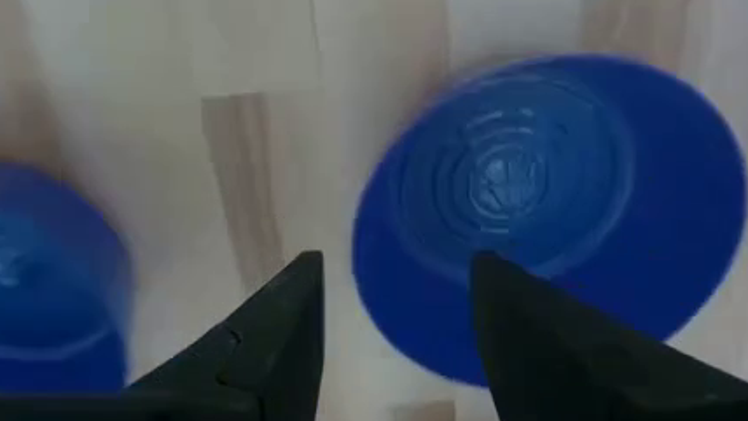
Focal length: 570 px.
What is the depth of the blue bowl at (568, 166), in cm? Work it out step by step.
Physical size ~ 13.6 cm
Opposite edges: (353, 262), (744, 161)
Size in the image = sqrt((744 - 353)**2 + (262 - 161)**2) = 404 px
Distance = focal length * physical size / size in the image = 570 * 13.6 / 404 = 19.2 cm
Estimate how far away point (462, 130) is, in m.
0.201
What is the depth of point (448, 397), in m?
0.255
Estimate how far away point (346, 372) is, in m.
0.249
